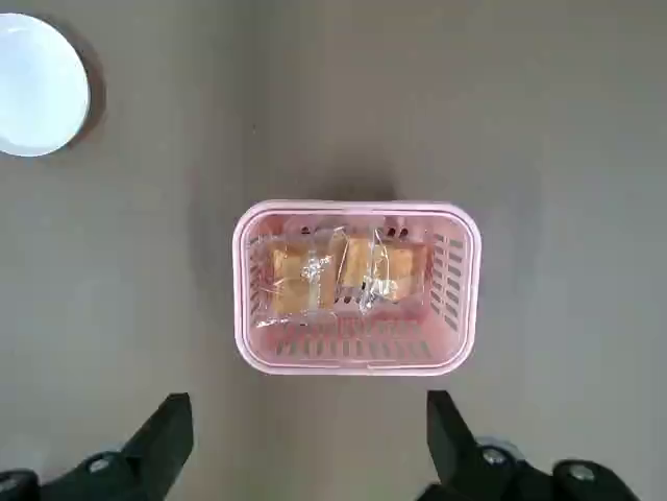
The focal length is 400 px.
Which is farther away in this picture, the spot at pixel <328, 452> or the pink basket at pixel <356, 370>?
Answer: The spot at pixel <328, 452>.
At what distance from the camera does the spot at pixel <338, 461> appear? Round it. Spell it out.
Answer: Sixty-five centimetres.
camera to the spot at pixel <366, 277> distance pls
Round it. Spell it out.
Answer: Fifty-two centimetres.
Quick one: depth of the spot at pixel <193, 172>? Round it. Spell it out.
Answer: Fifty-eight centimetres.
